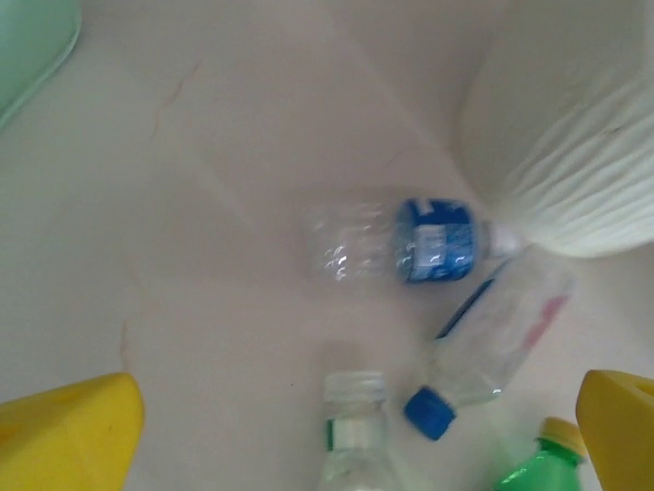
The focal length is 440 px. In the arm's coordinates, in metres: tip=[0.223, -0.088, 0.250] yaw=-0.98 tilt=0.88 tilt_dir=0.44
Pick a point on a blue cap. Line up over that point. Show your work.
Blue cap: at (428, 411)
Spot straight below the gripper: (301, 416)
Gap right in the image: about 0.080 m
Gap up in the image: about 0.001 m
Image right, in the arm's axes = (cos(yaw), sin(yaw)) = (cos(-0.98), sin(-0.98)) = (0.557, -0.830)
Image up, in the arm's axes = (-sin(yaw), cos(yaw)) = (0.830, 0.557)
Move = gap right * image right + gap up * image up = 0.080 * (0.557, -0.830) + 0.001 * (0.830, 0.557) = (0.045, -0.066) m
New position = tip + move = (0.223, -0.088) + (0.045, -0.066) = (0.268, -0.154) m
Length of the move = sqrt(0.045^2 + (-0.066)^2) = 0.080 m
Already lined up (within 0.02 m)? 0.080 >= 0.02, so no
